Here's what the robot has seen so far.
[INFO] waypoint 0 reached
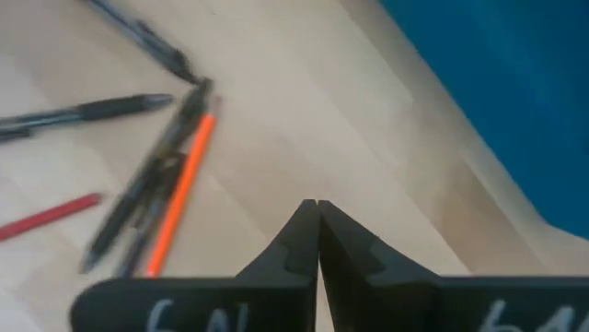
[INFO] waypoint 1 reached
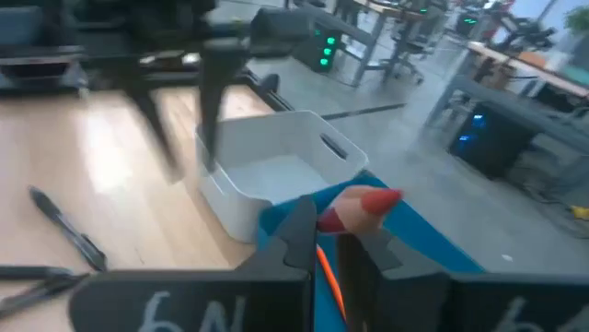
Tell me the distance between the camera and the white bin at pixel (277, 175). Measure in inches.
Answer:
17.6
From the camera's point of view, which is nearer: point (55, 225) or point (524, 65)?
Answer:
point (55, 225)
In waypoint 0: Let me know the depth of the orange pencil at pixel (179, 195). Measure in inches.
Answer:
7.5
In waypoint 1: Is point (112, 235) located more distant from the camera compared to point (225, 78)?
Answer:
yes
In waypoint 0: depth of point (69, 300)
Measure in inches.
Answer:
7.6
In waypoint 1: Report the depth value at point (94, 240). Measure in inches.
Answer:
11.5
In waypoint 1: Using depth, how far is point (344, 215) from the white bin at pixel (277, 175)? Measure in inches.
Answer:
14.5
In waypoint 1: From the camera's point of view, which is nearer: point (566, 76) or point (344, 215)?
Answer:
point (344, 215)
